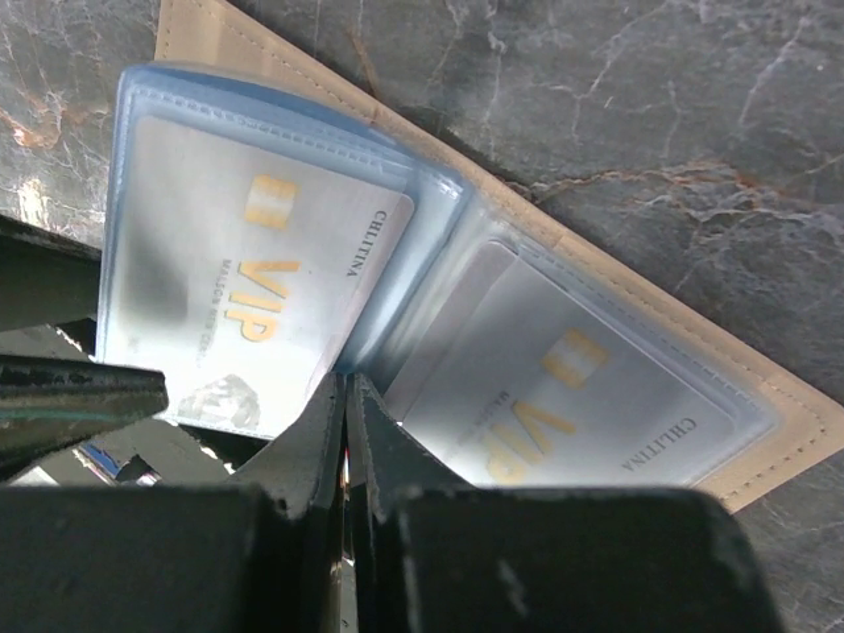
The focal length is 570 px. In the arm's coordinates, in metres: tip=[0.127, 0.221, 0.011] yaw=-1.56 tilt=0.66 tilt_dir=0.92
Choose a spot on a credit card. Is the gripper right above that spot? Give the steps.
Credit card: pixel (259, 236)
Spot straight below the gripper: (357, 374)
Gap right in the picture ≈ -0.011 m
Gap up in the picture ≈ 0.044 m
Picture right, in the arm's axes = (cos(yaw), sin(yaw)) = (cos(-1.56), sin(-1.56)) = (0.011, -1.000)
Picture up, in the arm's axes = (-sin(yaw), cos(yaw)) = (1.000, 0.011)
Move = gap right × picture right + gap up × picture up = -0.011 × (0.011, -1.000) + 0.044 × (1.000, 0.011) = (0.044, 0.011) m
New position = tip + move = (0.127, 0.221) + (0.044, 0.011) = (0.171, 0.232) m
Length of the move = √(0.044² + 0.011²) = 0.045 m
Lined up (within 0.02 m)? 0.045 ≥ 0.02, so no
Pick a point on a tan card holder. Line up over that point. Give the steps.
Tan card holder: pixel (209, 36)
Spot straight below the gripper: (357, 374)
Gap right in the picture ≈ -0.038 m
Gap up in the picture ≈ 0.081 m
Picture right, in the arm's axes = (cos(yaw), sin(yaw)) = (cos(-1.56), sin(-1.56)) = (0.011, -1.000)
Picture up, in the arm's axes = (-sin(yaw), cos(yaw)) = (1.000, 0.011)
Move = gap right × picture right + gap up × picture up = -0.038 × (0.011, -1.000) + 0.081 × (1.000, 0.011) = (0.081, 0.039) m
New position = tip + move = (0.127, 0.221) + (0.081, 0.039) = (0.208, 0.260) m
Length of the move = √(0.081² + 0.039²) = 0.090 m
Lined up to begin with (within 0.02 m)? 0.090 ≥ 0.02, so no
